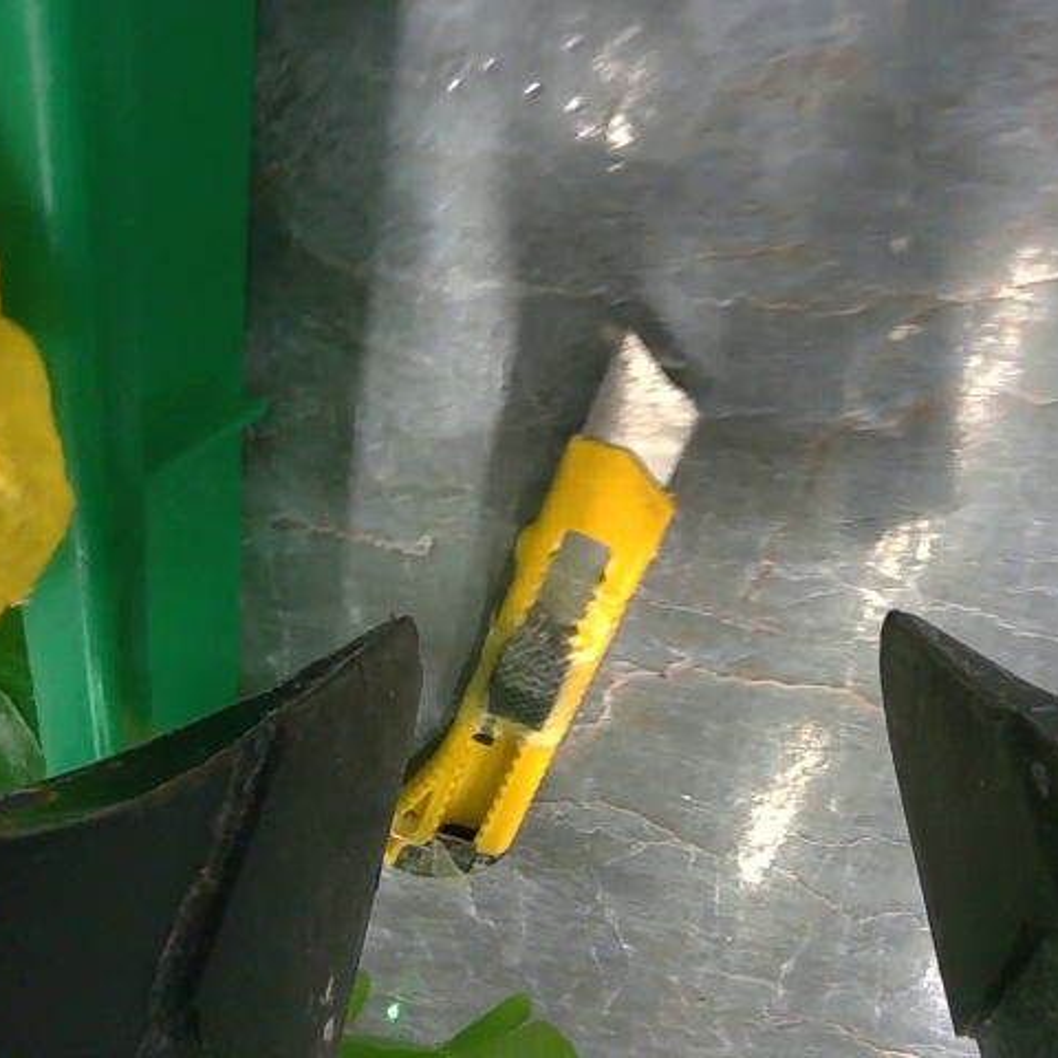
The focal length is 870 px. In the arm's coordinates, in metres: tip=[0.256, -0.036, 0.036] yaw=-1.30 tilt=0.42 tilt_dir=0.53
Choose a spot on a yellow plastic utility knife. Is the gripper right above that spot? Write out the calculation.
Yellow plastic utility knife: pixel (541, 662)
Where the gripper would land: (661, 568)
Error right in the image ~ -0.022 m
Error up in the image ~ -0.017 m
Image right, in the arm's axes = (cos(yaw), sin(yaw)) = (cos(-1.30), sin(-1.30)) = (0.267, -0.964)
Image up, in the arm's axes = (-sin(yaw), cos(yaw)) = (0.964, 0.267)
Move = error right * image right + error up * image up = -0.022 * (0.267, -0.964) + (-0.017) * (0.964, 0.267) = (-0.022, 0.017) m
Goal = tip + move = (0.256, -0.036) + (-0.022, 0.017) = (0.234, -0.019) m
Distance to move = sqrt((-0.022)**2 + 0.017**2) = 0.028 m
Lined up (within 0.02 m)? 0.028 >= 0.02, so no
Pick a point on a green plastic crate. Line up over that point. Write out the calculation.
Green plastic crate: pixel (95, 375)
Where the gripper would land: (661, 568)
Error right in the image ~ -0.058 m
Error up in the image ~ 0.057 m
Image right, in the arm's axes = (cos(yaw), sin(yaw)) = (cos(-1.30), sin(-1.30)) = (0.267, -0.964)
Image up, in the arm's axes = (-sin(yaw), cos(yaw)) = (0.964, 0.267)
Move = error right * image right + error up * image up = -0.058 * (0.267, -0.964) + 0.057 * (0.964, 0.267) = (0.039, 0.071) m
Goal = tip + move = (0.256, -0.036) + (0.039, 0.071) = (0.295, 0.035) m
Distance to move = sqrt(0.039**2 + 0.071**2) = 0.081 m
Lined up before moving (within 0.02 m)? 0.081 >= 0.02, so no
